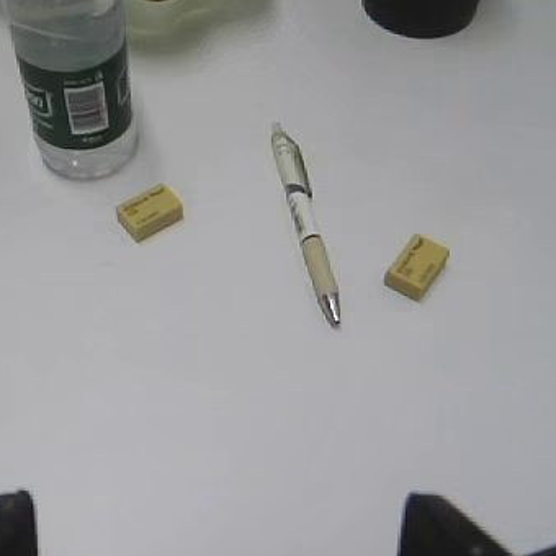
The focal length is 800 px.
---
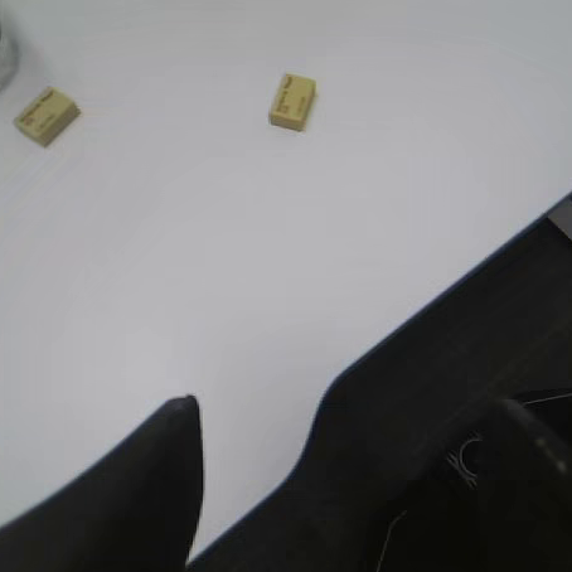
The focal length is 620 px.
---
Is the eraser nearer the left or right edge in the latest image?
left

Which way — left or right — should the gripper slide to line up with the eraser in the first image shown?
right

